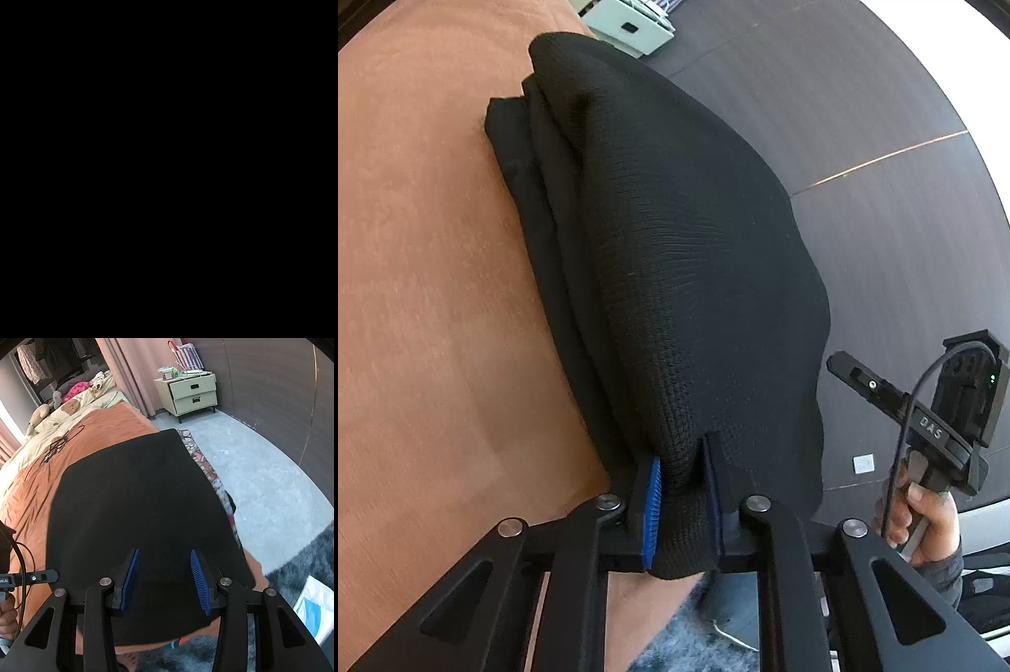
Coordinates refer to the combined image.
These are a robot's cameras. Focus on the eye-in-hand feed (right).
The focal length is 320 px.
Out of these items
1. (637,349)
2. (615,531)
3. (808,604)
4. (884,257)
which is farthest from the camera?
(884,257)

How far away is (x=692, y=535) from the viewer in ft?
0.34

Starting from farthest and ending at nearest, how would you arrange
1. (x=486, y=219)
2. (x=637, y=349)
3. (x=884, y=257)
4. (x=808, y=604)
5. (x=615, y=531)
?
(x=884, y=257), (x=486, y=219), (x=637, y=349), (x=615, y=531), (x=808, y=604)

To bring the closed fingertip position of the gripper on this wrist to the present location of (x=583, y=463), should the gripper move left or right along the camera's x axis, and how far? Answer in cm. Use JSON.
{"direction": "left", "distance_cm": 5.3}

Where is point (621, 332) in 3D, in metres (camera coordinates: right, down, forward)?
(-0.019, -0.001, 0.115)

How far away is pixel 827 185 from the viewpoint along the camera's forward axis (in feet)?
2.70

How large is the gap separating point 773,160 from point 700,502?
3.447ft

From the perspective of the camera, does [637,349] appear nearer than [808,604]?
No

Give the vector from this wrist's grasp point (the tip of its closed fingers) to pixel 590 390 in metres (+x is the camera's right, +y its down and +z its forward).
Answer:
(-0.045, -0.016, 0.031)

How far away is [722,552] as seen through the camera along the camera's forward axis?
0.06 metres

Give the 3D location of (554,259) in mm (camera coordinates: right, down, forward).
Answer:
(-63, -41, 159)

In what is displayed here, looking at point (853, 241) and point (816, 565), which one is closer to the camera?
point (816, 565)

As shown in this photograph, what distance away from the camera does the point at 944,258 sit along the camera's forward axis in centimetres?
68.3

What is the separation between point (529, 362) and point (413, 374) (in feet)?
0.21

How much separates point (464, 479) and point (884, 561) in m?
0.16

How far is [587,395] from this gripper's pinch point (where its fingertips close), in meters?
0.06

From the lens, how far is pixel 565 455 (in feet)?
0.52

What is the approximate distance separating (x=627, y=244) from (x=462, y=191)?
0.388 ft

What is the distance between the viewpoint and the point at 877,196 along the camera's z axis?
749mm

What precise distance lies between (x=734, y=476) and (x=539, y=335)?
5.03 inches

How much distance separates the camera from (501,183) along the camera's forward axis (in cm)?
16.2

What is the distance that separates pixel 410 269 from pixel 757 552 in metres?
0.18

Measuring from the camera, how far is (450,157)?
0.448 feet

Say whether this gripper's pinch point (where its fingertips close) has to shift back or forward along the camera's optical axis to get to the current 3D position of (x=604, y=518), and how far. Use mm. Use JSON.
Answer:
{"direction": "back", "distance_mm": 60}

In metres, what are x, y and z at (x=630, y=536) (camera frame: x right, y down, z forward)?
(-0.011, 0.048, 0.065)

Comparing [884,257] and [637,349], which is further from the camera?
[884,257]

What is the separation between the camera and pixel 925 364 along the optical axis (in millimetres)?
793
